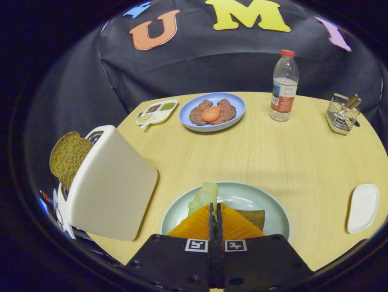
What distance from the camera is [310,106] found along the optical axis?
31.7cm

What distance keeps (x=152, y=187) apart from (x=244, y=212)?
19.0 centimetres

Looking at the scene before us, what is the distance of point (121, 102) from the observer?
81.8 cm

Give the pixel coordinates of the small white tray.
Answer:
(363, 207)

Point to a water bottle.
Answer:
[284,87]

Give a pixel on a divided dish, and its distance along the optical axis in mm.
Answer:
(156, 112), 506 mm

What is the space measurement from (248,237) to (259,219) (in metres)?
0.108

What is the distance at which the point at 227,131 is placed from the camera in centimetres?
34.3

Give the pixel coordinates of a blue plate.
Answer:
[239, 104]

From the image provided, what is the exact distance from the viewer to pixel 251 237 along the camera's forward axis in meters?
0.063

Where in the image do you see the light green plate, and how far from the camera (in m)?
(256, 200), 0.172 m

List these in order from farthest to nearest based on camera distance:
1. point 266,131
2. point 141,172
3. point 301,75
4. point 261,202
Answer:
1. point 301,75
2. point 266,131
3. point 141,172
4. point 261,202

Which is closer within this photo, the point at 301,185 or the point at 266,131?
the point at 301,185

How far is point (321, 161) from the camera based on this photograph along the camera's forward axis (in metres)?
0.185

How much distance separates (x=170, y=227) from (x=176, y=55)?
2.542ft

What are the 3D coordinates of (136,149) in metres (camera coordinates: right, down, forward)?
(-0.190, 0.010, 0.399)

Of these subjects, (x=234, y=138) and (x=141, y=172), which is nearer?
(x=141, y=172)

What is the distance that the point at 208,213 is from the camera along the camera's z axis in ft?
0.360

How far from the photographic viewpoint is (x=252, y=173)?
0.231 m

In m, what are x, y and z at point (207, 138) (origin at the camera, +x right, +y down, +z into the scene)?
(0.036, -0.024, 0.343)

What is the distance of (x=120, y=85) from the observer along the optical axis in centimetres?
70.8

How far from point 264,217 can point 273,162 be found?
5.47 inches

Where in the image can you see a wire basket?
(342, 115)
